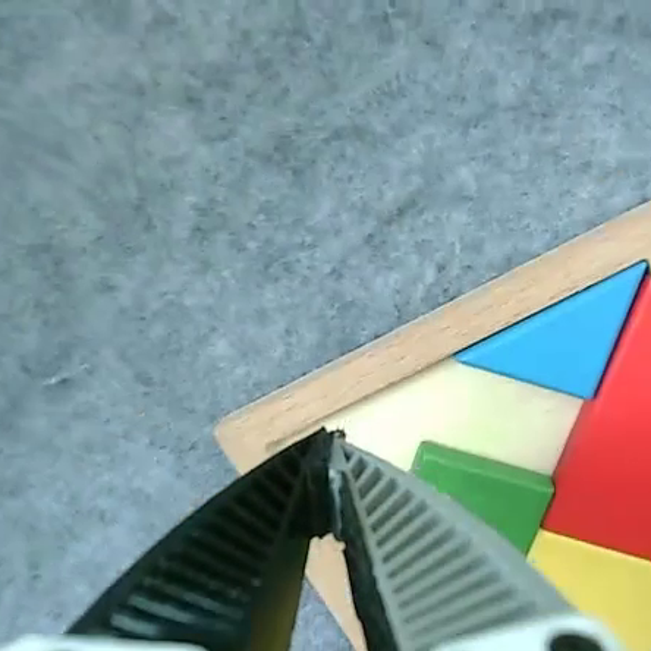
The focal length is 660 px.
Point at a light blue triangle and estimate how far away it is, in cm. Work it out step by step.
Pixel: (559, 351)
Edge pixels: (550, 308), (593, 394)
Apparent size = sqrt((593 - 550)^2 + (394 - 308)^2) = 96 px
Actual size ≈ 2.4 cm
Distance from the camera = focal length * actual size / apparent size = 660 * 2.4 / 96 = 16.5 cm
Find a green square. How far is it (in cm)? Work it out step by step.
Pixel: (506, 494)
Edge pixels: (438, 444), (541, 518)
Apparent size = sqrt((541 - 438)^2 + (518 - 444)^2) = 127 px
Actual size ≈ 3.2 cm
Distance from the camera = focal length * actual size / apparent size = 660 * 3.2 / 127 = 16.6 cm
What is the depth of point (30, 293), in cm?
16.9
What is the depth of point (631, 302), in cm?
15.1
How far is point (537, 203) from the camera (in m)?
0.154
